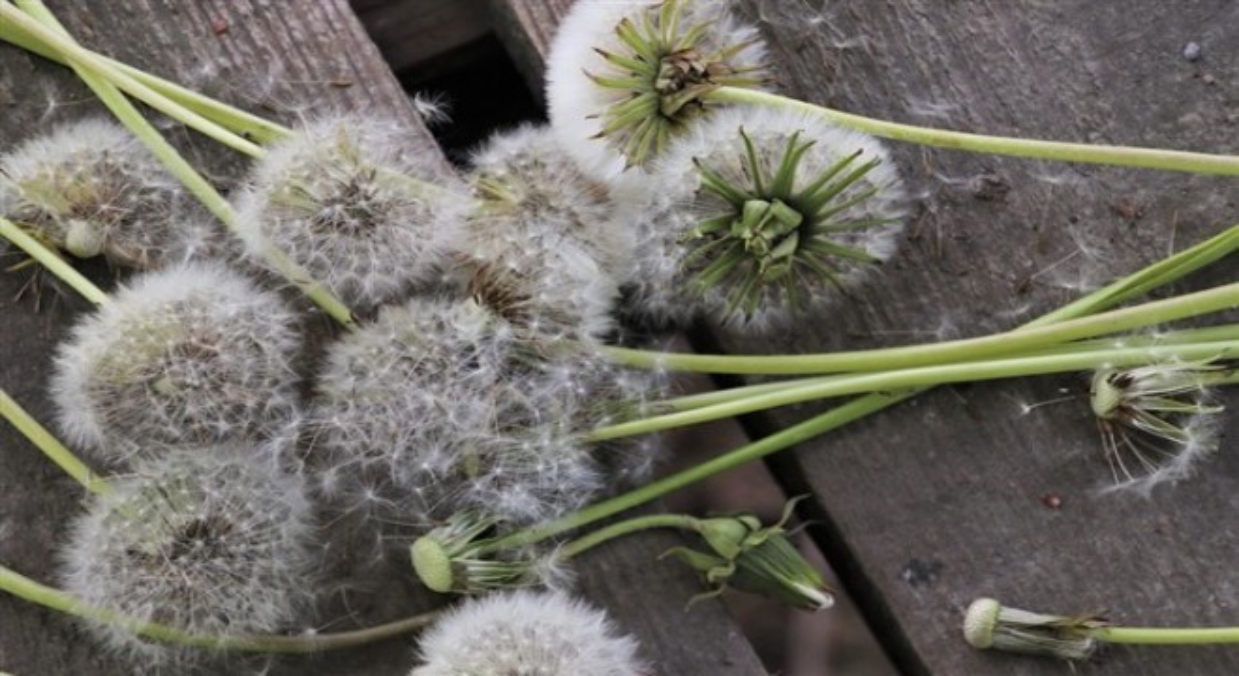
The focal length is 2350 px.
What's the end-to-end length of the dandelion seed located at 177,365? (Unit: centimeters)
4.2
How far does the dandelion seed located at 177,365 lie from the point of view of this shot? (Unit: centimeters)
39.0
